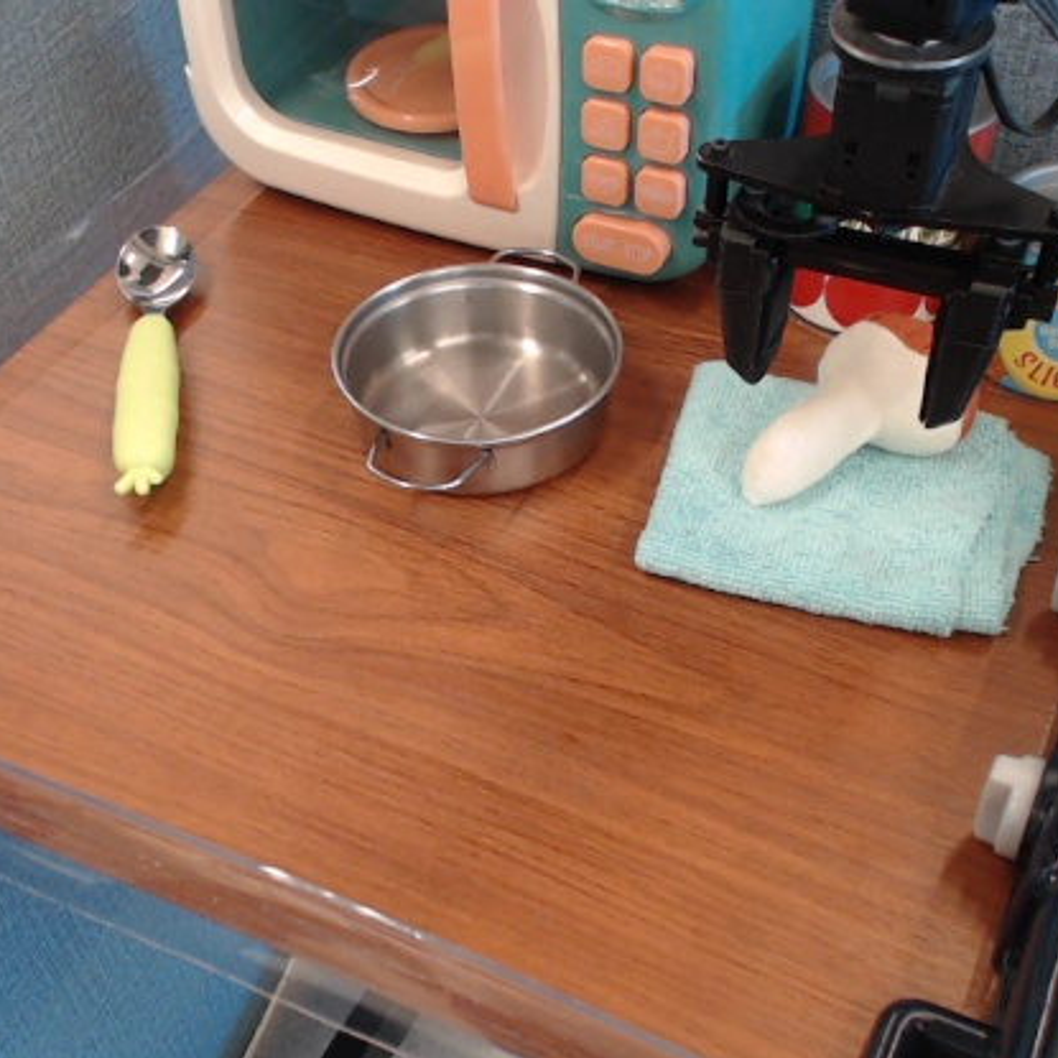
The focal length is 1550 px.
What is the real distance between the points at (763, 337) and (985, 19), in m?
0.106
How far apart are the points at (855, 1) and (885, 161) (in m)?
0.041
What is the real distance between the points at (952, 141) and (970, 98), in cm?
1.8
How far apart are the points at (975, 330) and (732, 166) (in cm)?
7.8
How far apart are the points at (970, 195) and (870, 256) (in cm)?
3.0
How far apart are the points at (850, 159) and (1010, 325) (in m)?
0.061
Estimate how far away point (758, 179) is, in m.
0.415
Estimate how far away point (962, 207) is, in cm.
40.2
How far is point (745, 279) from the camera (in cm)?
43.2
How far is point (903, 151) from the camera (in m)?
0.388
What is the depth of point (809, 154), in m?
0.421
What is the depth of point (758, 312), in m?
0.438
